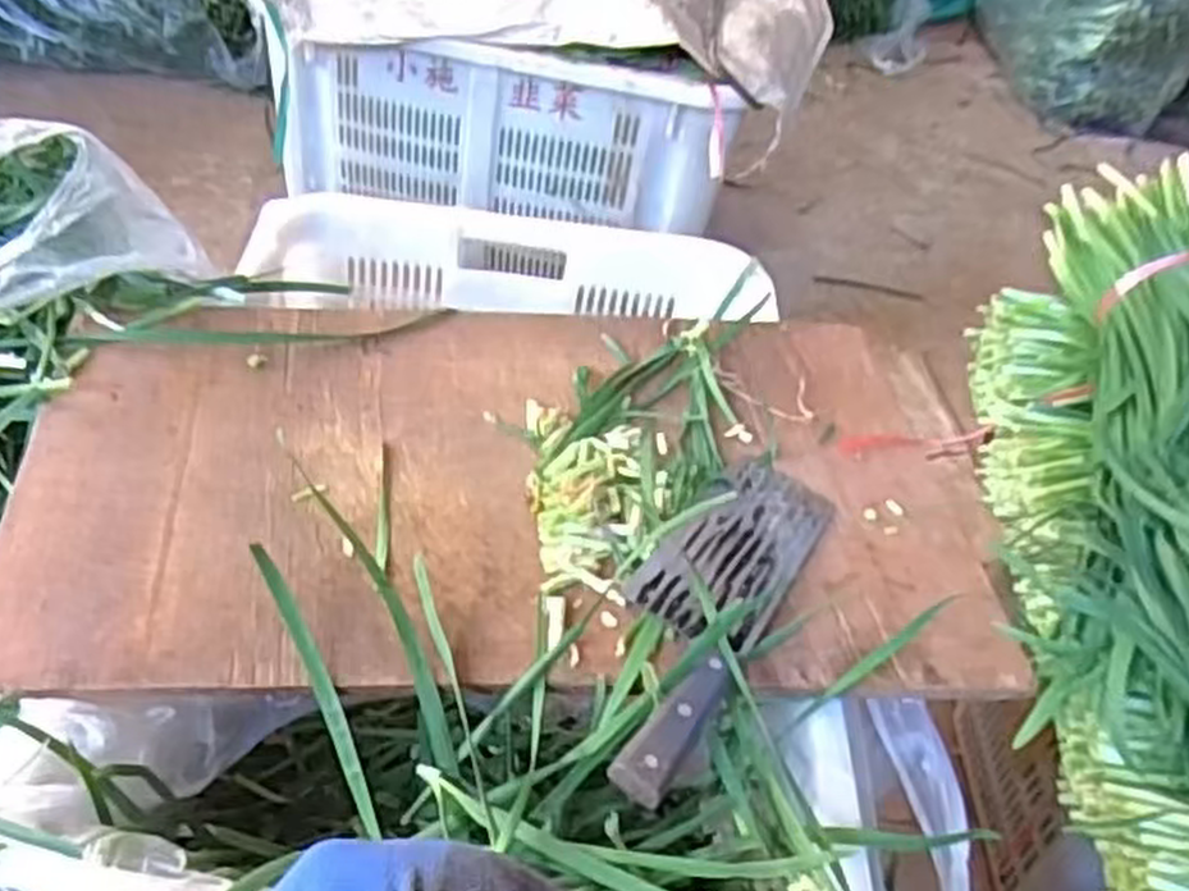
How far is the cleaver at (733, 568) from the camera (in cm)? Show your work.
Edges: (788, 474), (608, 779)
Real size ≈ 21.6 cm
Size in pixels = √((788 − 608)² + (779 − 474)²) = 354 px
Focal length ≈ 1000 px
Depth = focal length × real size ÷ size in pixels = 1000 × 21.6 ÷ 354 = 61.0 cm
